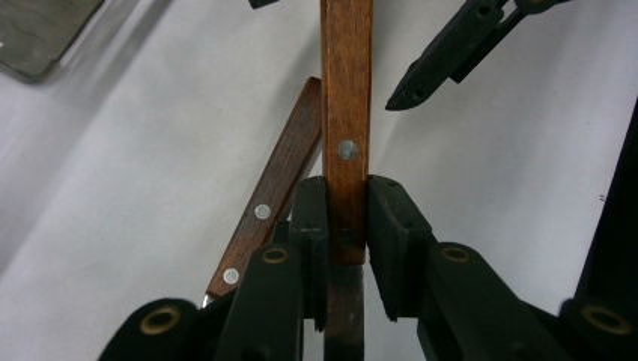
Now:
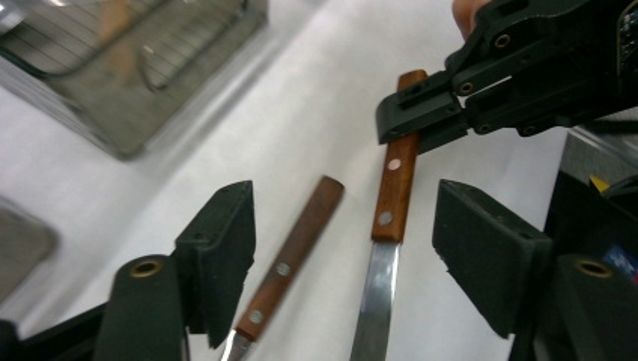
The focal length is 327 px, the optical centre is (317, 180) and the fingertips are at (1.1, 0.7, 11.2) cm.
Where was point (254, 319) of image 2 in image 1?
[228, 279]
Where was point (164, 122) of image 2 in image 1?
[84, 25]
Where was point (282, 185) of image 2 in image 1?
[257, 97]
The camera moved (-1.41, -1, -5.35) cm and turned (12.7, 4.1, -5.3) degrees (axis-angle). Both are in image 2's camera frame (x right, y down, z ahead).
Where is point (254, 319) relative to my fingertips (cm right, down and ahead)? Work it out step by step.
Match in image 1: (228, 279)
Lens distortion: small
With the camera's turn undone = (228, 279) rotated by (-12.7, -4.1, 5.3) degrees = (178, 358)
Shift in x = 178 − 254 = -76 px
Pixels from centre = 178 − 317 = -139 px
Depth = (focal length × move right − pixels from centre × move ahead) ÷ shift = (327 × (-1.41) − (-139) × (-5.35)) ÷ (-76) = (-461.07 − 743.65) ÷ (-76) = -1204.72 ÷ (-76) = 15.9 cm
Right of the camera = (x − centre x) × depth ÷ focal length = (254 − 317) × 15.9 ÷ 327 = -3.1 cm
Down from the camera = (y − centre y) × depth ÷ focal length = (319 − 180) × 15.9 ÷ 327 = 6.8 cm
Offset = (right, down, depth) − fingertips = (-3.1, 6.8, 15.9) − (1.1, 0.7, 11.2) = (-4.2, 6.1, 4.7) cm
If I closed now, would that point be between the fingertips? no
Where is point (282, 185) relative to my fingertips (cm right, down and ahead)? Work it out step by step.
Match in image 1: (257, 97)
Lens distortion: small
With the camera's turn undone = (257, 97) rotated by (-12.7, -4.1, 5.3) degrees = (239, 164)
Shift in x = 239 − 282 = -43 px
Pixels from centre = 239 − 317 = -78 px
Depth = (focal length × move right − pixels from centre × move ahead) ÷ shift = (327 × (-1.41) − (-78) × (-5.35)) ÷ (-43) = (-461.07 − 417.3) ÷ (-43) = -878.37 ÷ (-43) = 20.4 cm
Right of the camera = (x − centre x) × depth ÷ focal length = (282 − 317) × 20.4 ÷ 327 = -2.2 cm
Down from the camera = (y − centre y) × depth ÷ focal length = (185 − 180) × 20.4 ÷ 327 = 0.3 cm
Offset = (right, down, depth) − fingertips = (-2.2, 0.3, 20.4) − (1.1, 0.7, 11.2) = (-3.3, -0.4, 9.2) cm
If I closed now, would that point be between the fingertips? no
